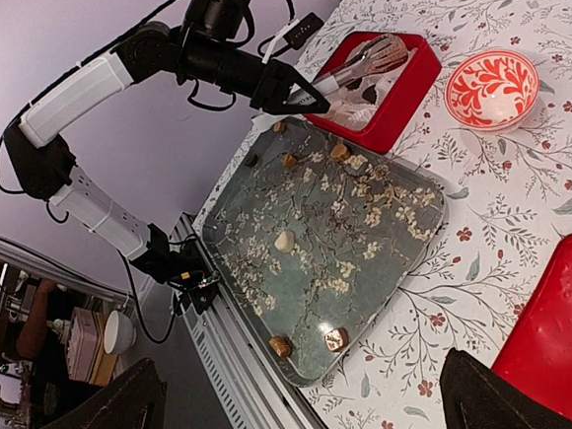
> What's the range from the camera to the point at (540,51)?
Its depth is about 31.4 cm.
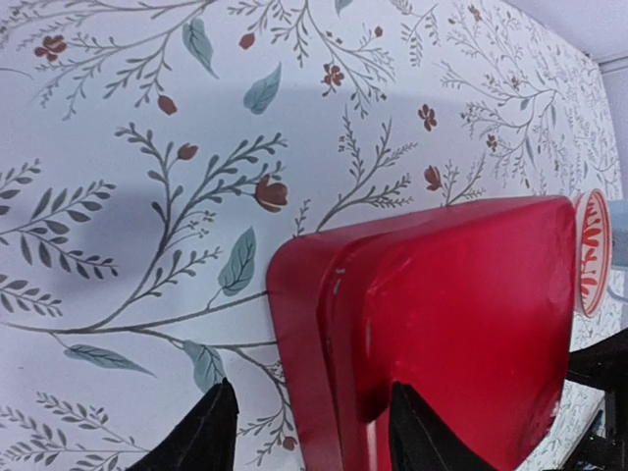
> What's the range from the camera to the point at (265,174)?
Its depth is about 15.0 cm.
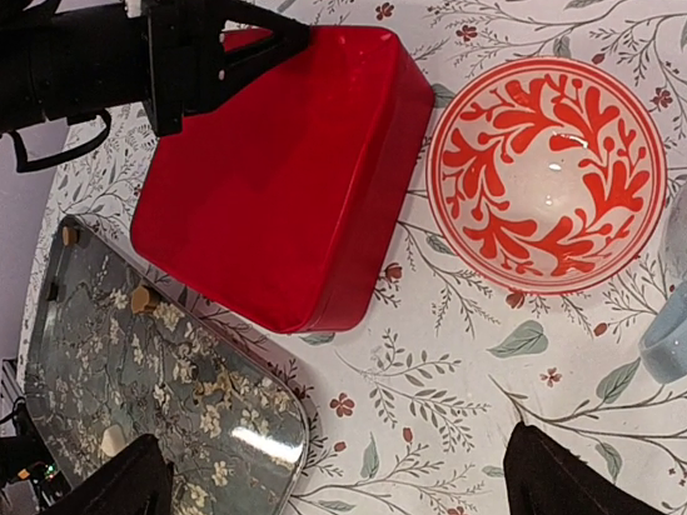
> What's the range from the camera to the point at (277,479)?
Its depth is about 28.1 cm.
